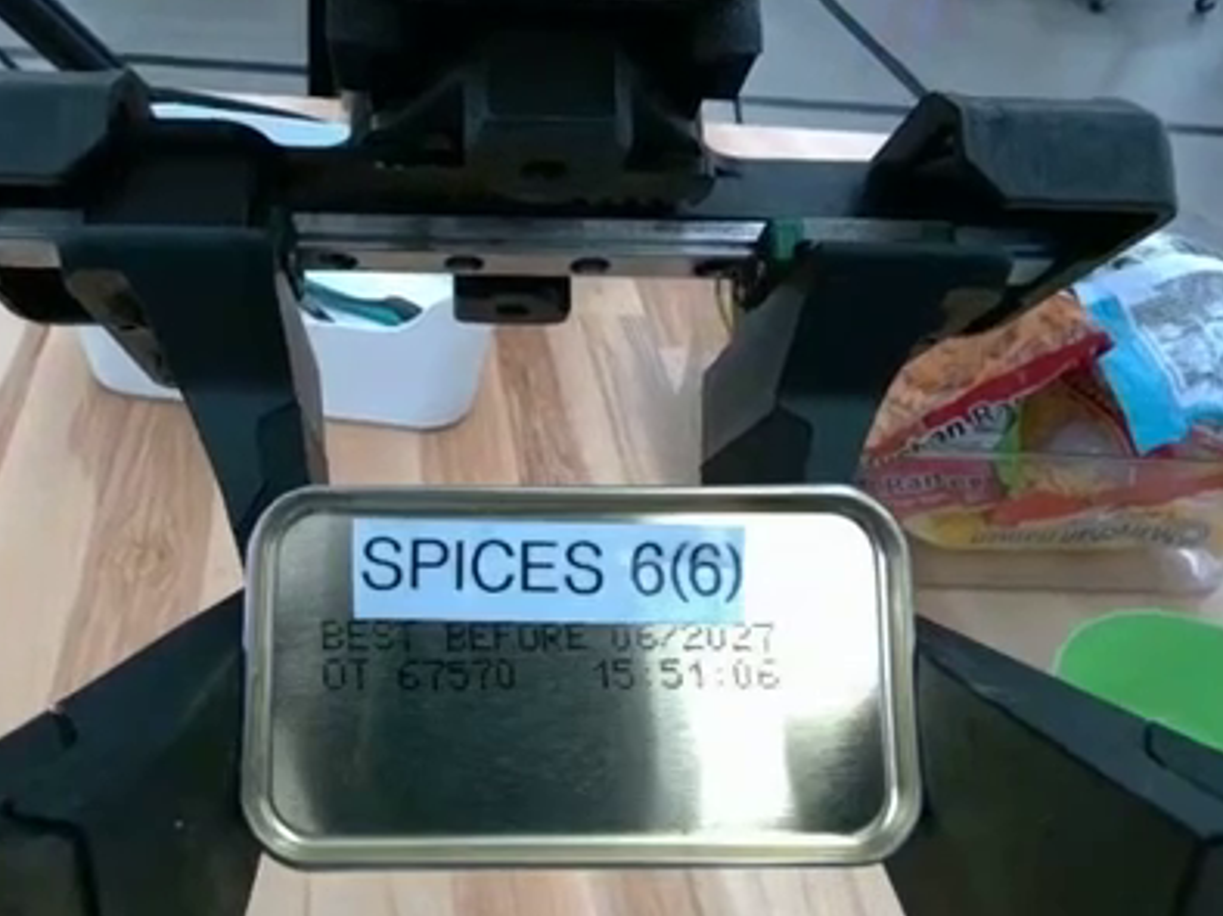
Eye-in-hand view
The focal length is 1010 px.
To spot the green bowl near (x=1193, y=675) near the beginning of an edge-to-edge sweep of the photo, should the sweep begin at the right or left edge? Answer: right
Which way should the camera pan to push the green bowl near (x=1193, y=675) out of the frame as quickly as possible: left or right? Answer: left
